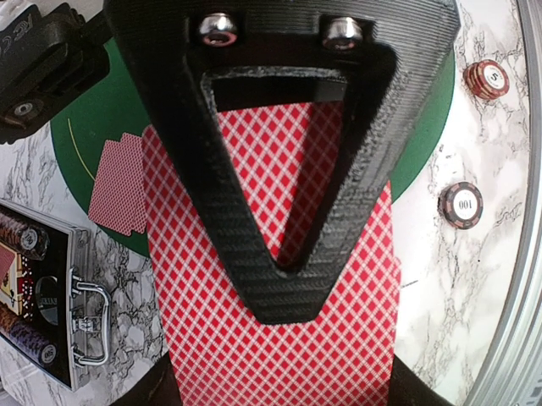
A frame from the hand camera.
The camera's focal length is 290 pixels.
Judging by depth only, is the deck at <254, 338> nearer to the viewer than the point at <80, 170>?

yes

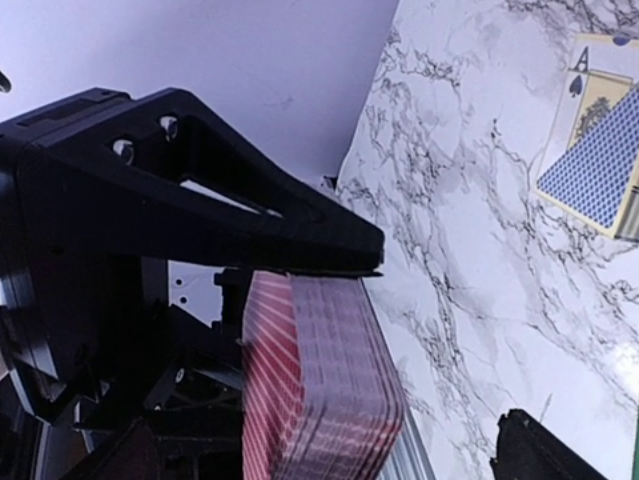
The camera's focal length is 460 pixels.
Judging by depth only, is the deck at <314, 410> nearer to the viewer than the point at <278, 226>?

yes

